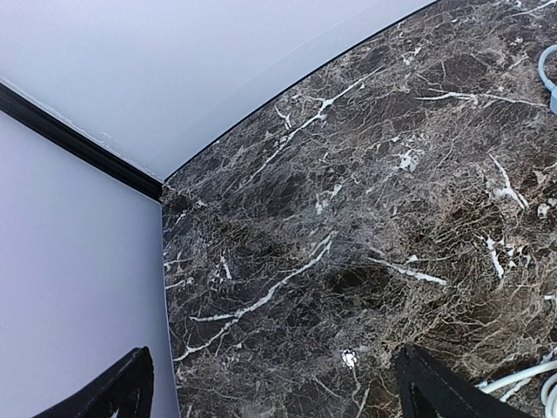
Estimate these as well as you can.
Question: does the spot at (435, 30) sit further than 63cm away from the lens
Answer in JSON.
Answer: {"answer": false}

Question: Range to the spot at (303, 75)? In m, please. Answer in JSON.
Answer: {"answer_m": 0.497}

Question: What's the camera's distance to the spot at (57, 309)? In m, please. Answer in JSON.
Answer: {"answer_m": 0.321}

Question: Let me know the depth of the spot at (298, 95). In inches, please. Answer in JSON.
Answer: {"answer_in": 18.0}

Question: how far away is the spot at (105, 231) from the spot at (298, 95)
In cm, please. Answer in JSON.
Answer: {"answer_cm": 40.1}

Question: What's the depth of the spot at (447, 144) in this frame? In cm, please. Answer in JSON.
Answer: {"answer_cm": 28.6}

